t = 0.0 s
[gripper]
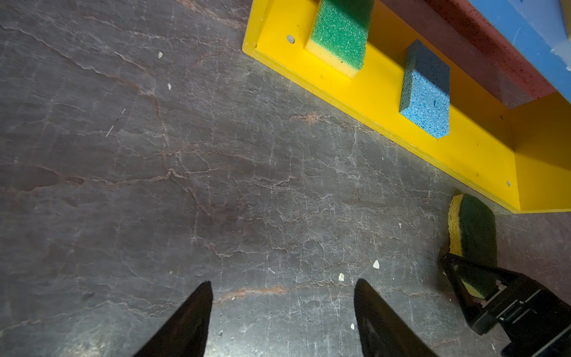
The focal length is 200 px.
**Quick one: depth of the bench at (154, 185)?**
15.8 centimetres

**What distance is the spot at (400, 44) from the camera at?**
30.5 centimetres

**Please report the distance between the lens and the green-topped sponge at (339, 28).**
22.8 centimetres

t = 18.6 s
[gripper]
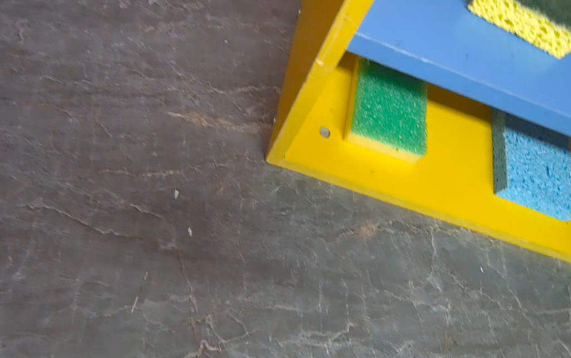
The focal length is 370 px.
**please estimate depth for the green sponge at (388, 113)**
32.6 centimetres

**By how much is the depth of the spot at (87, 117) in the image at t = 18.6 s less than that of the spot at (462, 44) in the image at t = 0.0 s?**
12.6 centimetres

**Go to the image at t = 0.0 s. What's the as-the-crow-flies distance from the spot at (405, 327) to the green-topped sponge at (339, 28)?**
26.2 centimetres

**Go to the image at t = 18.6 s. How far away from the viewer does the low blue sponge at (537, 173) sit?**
35.5 centimetres

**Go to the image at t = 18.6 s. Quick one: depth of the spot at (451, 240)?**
33.4 centimetres

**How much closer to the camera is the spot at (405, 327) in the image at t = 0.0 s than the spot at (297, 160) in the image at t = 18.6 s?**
24.0 centimetres

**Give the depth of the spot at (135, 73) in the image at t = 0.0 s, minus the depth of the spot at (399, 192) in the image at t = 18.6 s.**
-15.4 centimetres

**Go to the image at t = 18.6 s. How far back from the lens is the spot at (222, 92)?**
32.6 centimetres

